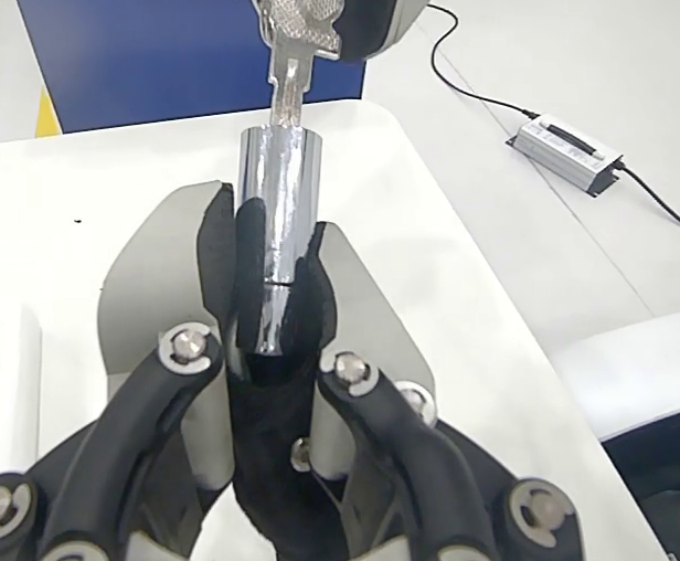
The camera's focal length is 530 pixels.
What depth would a depth sensor at the camera report for pixel (448,300)?
A: 16 centimetres
B: 47 centimetres
C: 79 centimetres
D: 28 centimetres
-> B
Does pixel (426,29) appear closer to the camera than pixel (678,140) in this picture?
A: No
B: Yes
-> A
Pixel (300,293) and pixel (71,112): how much farther off is the second one?
A: 98 centimetres
B: 50 centimetres
-> B
Can you estimate how far pixel (426,29) is from pixel (71,112)?
A: 124 centimetres
B: 176 centimetres
-> B
How far back from the lens is pixel (652,76)?
A: 196 centimetres
B: 113 centimetres
C: 339 centimetres
-> A
i need the depth for pixel (351,194)
A: 54 centimetres
B: 116 centimetres
-> A
